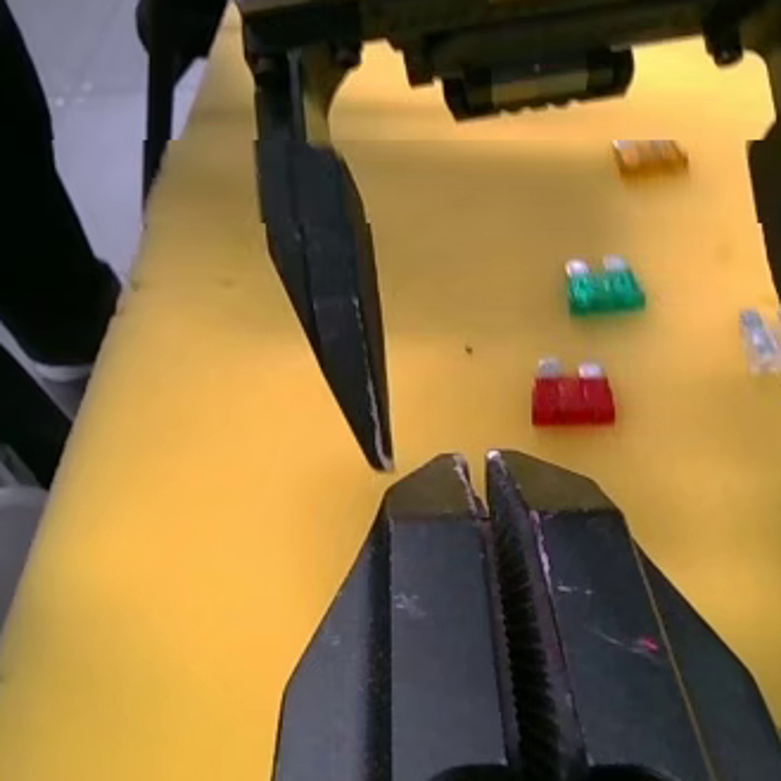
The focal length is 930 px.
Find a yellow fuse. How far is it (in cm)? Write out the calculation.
Location: (651, 157)
Edges: (616, 160), (687, 160)
Size in the image = 687 - 616 = 71 px
True size ≈ 1.9 cm
Depth = focal length * true size / size in the image = 930 * 1.9 / 71 = 24.9 cm
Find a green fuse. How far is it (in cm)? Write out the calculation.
Location: (604, 286)
Edges: (566, 289), (639, 284)
Size in the image = sqrt((639 - 566)^2 + (289 - 284)^2) = 73 px
True size ≈ 1.8 cm
Depth = focal length * true size / size in the image = 930 * 1.8 / 73 = 22.9 cm
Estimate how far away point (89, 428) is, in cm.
21.9
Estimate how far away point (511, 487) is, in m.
0.087
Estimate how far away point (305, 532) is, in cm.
19.6
